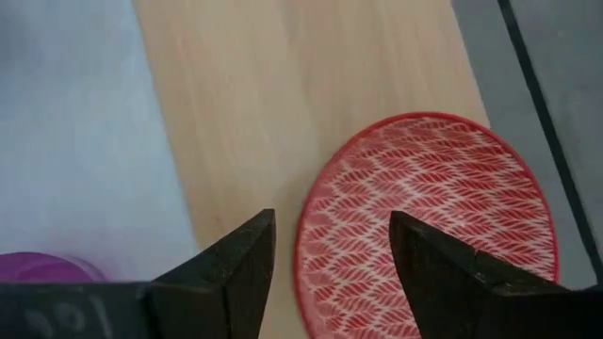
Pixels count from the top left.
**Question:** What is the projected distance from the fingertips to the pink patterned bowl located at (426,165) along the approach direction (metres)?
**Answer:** about 0.071 metres

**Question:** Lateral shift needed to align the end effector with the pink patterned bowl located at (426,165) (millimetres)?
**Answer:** 60 millimetres to the right

